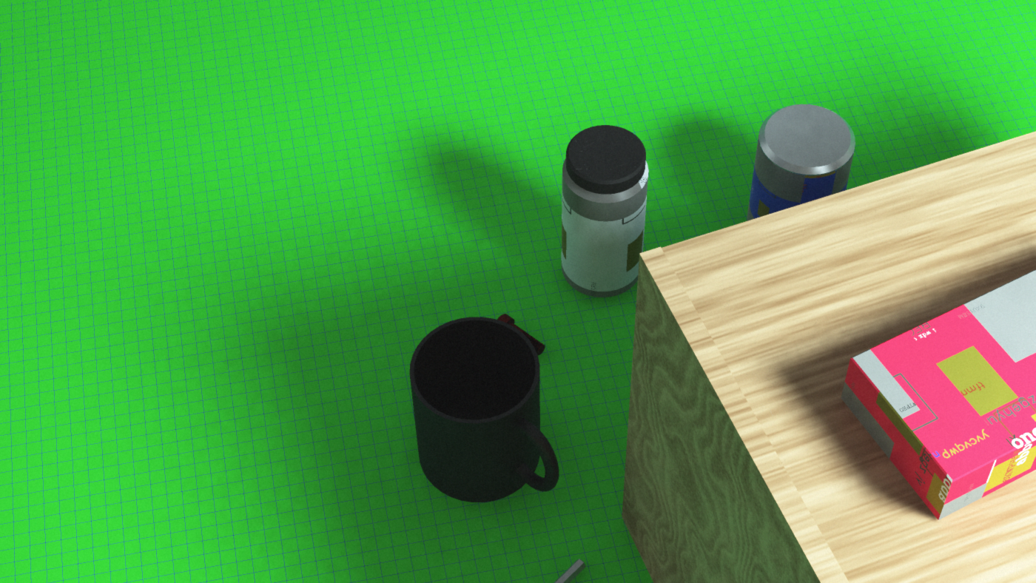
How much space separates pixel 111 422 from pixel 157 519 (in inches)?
3.78

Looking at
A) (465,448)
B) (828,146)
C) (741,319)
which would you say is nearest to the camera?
(741,319)

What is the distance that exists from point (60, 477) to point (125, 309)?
0.16 m

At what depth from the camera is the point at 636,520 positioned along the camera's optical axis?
1.20 metres

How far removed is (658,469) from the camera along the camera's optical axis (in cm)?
110.5

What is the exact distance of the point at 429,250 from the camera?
1396 millimetres

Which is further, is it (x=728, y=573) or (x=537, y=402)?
(x=537, y=402)

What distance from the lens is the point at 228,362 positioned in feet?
4.37

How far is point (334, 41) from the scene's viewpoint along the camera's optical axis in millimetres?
1547

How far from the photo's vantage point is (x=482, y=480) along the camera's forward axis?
122.7cm

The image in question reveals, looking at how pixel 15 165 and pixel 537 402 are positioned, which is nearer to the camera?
pixel 537 402

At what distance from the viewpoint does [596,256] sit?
131.6cm

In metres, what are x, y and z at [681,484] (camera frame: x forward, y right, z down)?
(1.062, 0.102, 0.119)

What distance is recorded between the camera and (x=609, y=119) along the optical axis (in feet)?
4.86

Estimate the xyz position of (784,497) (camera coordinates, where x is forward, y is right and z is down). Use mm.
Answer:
(899, 140, 108)

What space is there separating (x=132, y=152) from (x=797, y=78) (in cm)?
58.1

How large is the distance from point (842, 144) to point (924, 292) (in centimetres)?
35.0
